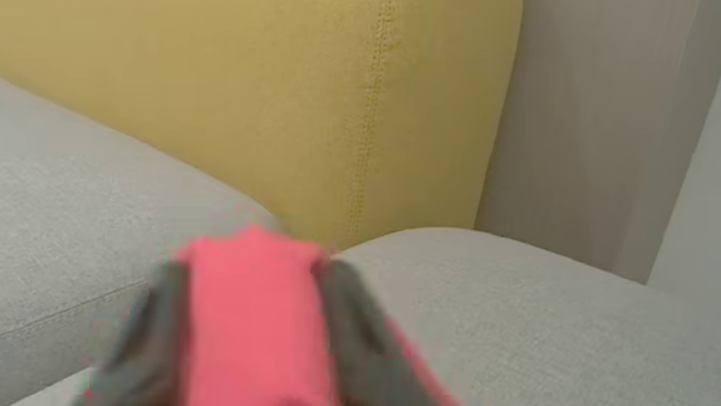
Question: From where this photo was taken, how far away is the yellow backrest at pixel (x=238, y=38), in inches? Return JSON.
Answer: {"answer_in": 28.6}

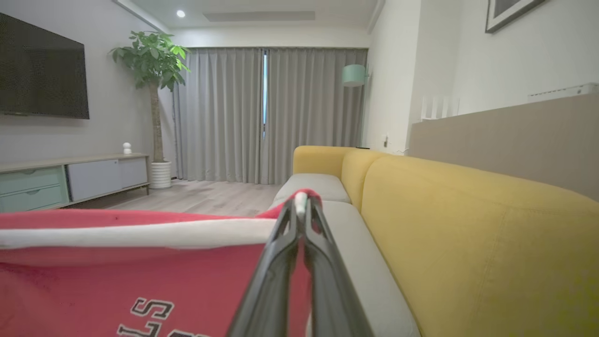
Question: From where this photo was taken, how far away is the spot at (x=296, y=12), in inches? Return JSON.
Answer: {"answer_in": 113.4}

